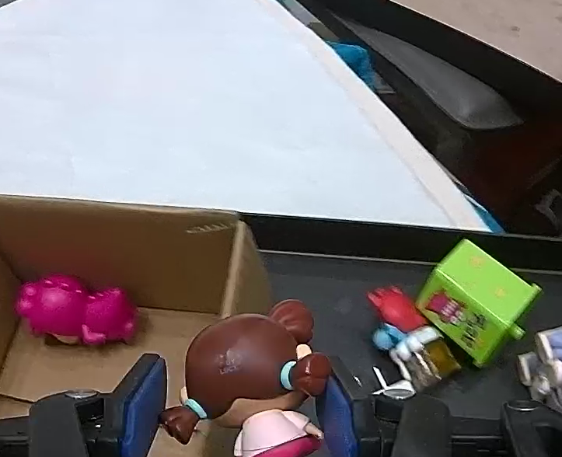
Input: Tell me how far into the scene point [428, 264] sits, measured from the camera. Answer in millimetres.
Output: 332 millimetres
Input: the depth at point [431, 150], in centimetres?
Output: 49 centimetres
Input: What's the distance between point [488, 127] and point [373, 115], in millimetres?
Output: 104 millimetres
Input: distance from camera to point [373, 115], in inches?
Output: 16 inches
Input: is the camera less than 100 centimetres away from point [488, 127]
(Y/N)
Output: Y
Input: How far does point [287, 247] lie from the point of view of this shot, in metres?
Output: 0.34 metres
